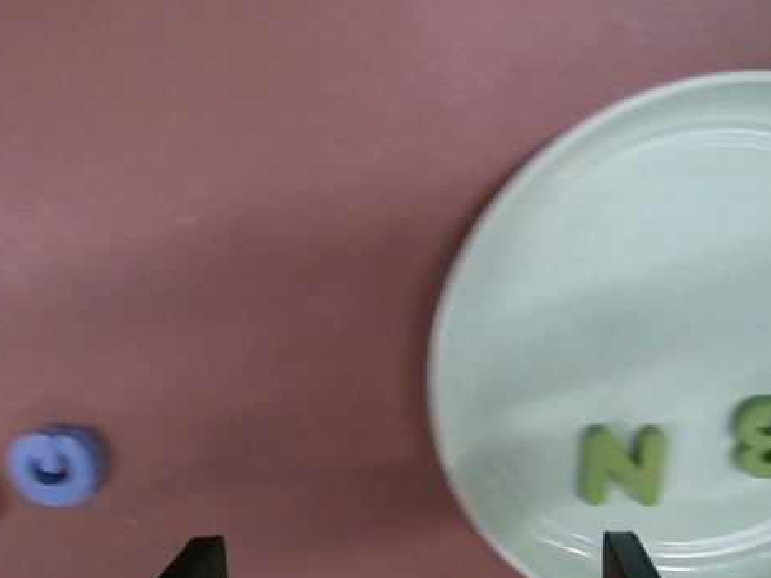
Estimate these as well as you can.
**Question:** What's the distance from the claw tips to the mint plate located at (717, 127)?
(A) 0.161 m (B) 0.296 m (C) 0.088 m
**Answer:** A

